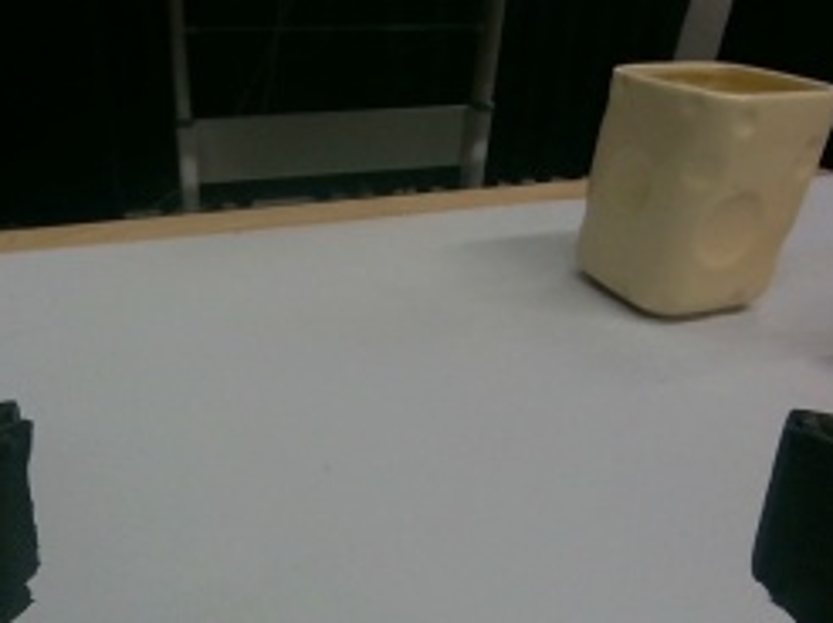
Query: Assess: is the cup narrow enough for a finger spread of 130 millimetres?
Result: Yep
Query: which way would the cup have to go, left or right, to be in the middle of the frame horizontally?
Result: Left
